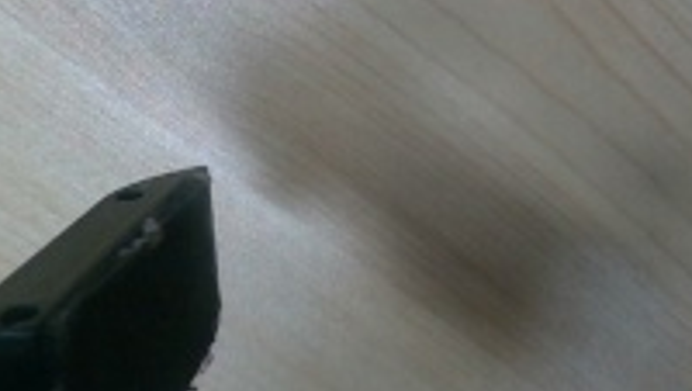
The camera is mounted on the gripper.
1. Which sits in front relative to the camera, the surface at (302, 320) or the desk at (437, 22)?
The desk at (437, 22).
